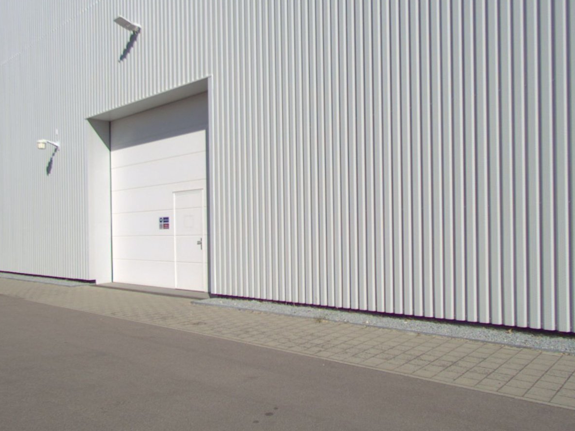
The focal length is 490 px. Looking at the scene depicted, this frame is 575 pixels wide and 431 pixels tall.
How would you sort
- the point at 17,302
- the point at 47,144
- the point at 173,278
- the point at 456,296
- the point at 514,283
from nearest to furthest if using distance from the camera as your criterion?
1. the point at 514,283
2. the point at 456,296
3. the point at 17,302
4. the point at 173,278
5. the point at 47,144

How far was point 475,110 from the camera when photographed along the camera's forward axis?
6301mm

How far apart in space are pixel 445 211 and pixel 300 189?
8.15ft

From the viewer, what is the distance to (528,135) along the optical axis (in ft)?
19.4

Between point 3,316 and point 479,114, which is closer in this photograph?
point 479,114

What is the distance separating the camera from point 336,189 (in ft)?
25.1

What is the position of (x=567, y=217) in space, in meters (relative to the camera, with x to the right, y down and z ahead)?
(3.17, 0.03, 5.60)

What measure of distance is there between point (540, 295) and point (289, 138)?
4.48 metres

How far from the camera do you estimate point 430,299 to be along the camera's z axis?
21.7 ft

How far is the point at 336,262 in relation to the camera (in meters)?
7.68

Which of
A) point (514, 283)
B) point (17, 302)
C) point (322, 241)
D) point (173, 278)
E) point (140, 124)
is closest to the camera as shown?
point (514, 283)

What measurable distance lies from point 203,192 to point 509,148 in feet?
21.6

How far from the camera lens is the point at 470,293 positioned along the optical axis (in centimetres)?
632

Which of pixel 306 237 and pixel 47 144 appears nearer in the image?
pixel 306 237

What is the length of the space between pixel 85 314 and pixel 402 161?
19.4 feet

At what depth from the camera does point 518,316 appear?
19.4 feet

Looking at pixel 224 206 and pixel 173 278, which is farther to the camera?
pixel 173 278

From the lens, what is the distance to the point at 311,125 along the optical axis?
8024mm

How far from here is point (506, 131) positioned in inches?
238

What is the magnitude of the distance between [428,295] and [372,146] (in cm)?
224

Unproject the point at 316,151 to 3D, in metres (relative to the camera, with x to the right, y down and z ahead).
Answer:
(0.47, -1.01, 7.93)

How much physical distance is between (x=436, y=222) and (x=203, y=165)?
5805 mm

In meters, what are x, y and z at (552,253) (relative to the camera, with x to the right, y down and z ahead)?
(3.06, 0.43, 5.70)
